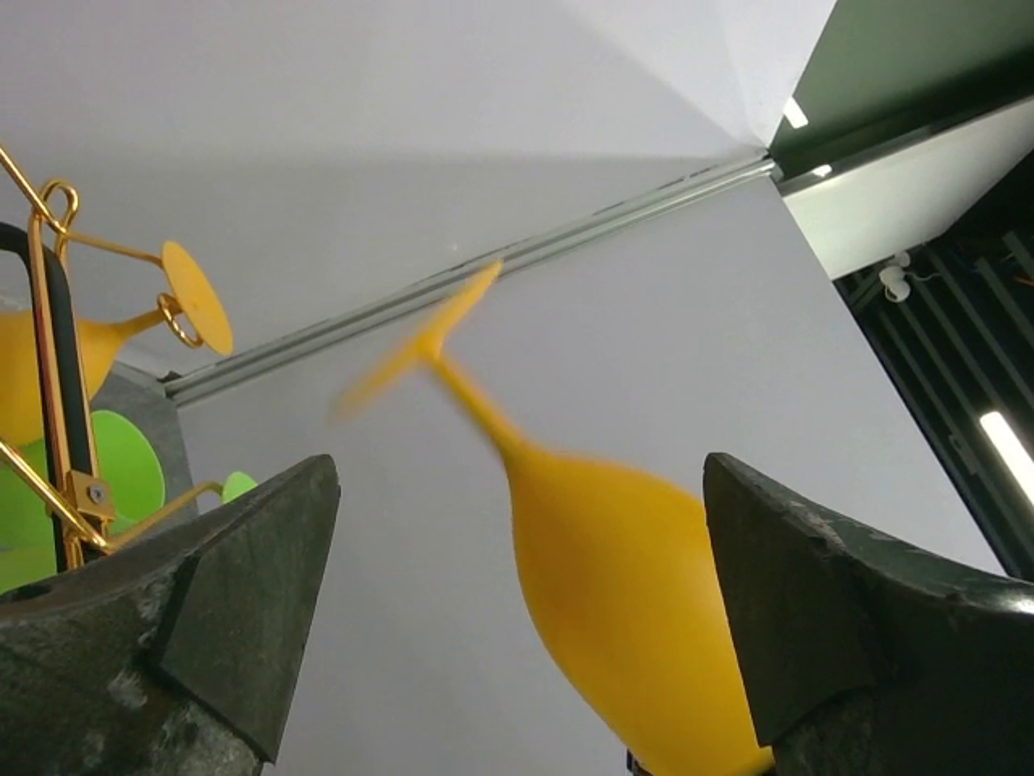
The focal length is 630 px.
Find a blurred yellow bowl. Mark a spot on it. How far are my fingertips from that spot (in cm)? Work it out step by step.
Where the fingertips would meet: pixel (516, 468), depth: about 14.9 cm
Blurred yellow bowl: pixel (622, 598), depth: about 19.3 cm
Ahead = object depth - fingertip depth = 19.3 - 14.9 = 4.4 cm
Right of the fingertips: about 3.2 cm
Down from the fingertips: about 4.6 cm
Distance = sqrt(ahead^2 + right^2 + down^2) = sqrt(4.4^2 + 3.2^2 + 4.6^2) = 7.1 cm
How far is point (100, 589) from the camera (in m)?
0.076
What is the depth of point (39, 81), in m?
0.434
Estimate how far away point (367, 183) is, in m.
0.666
